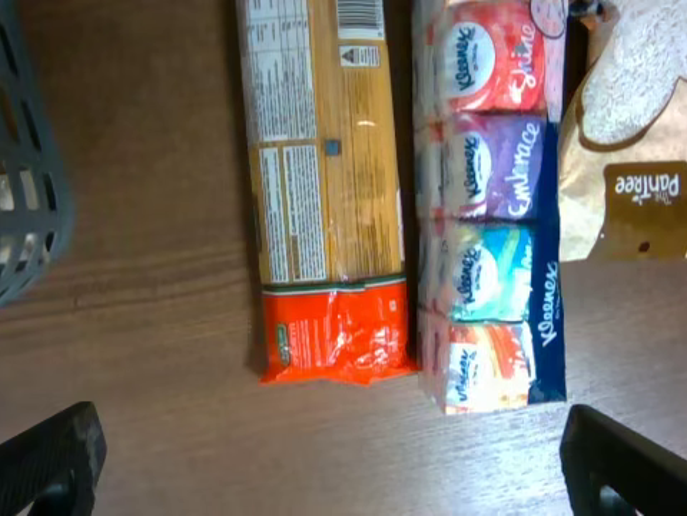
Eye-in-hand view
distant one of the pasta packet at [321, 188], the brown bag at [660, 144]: brown bag
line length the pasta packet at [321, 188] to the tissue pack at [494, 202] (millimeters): 93
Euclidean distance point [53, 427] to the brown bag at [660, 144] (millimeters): 351
